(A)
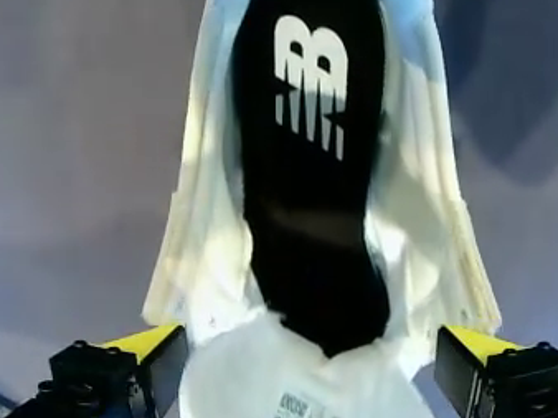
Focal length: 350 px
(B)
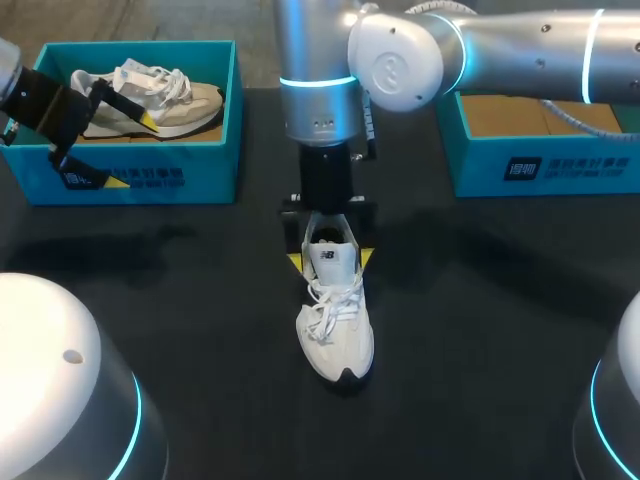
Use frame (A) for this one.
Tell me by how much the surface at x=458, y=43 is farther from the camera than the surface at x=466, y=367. The surface at x=458, y=43 sits 72 mm further back.
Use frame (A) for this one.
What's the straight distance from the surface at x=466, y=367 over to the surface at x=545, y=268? approx 204 mm
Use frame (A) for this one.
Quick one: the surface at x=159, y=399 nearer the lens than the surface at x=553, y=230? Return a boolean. true
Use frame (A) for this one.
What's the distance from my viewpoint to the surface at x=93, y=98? The surface at x=93, y=98 sits about 177 mm away.
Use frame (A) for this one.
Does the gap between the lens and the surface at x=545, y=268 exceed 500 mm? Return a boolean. false
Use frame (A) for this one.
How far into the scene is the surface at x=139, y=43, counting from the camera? Somewhere near 163 mm.
